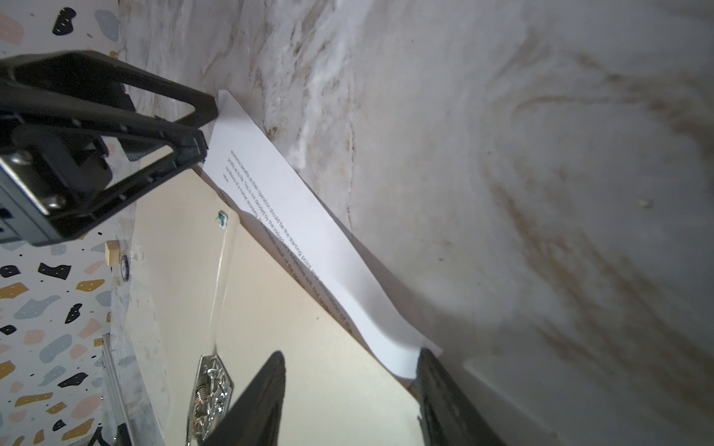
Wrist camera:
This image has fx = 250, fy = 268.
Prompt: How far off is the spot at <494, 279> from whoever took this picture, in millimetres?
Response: About 81 millimetres.

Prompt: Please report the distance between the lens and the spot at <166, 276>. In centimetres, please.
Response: Maybe 27.7 centimetres.

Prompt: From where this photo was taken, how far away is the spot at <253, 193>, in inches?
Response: It's roughly 6.5 inches from the lens.

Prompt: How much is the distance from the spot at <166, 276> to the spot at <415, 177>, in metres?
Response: Around 0.302 metres, point to point.

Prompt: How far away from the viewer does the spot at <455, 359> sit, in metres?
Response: About 0.089 metres.

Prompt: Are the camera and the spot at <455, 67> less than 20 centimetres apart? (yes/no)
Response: yes

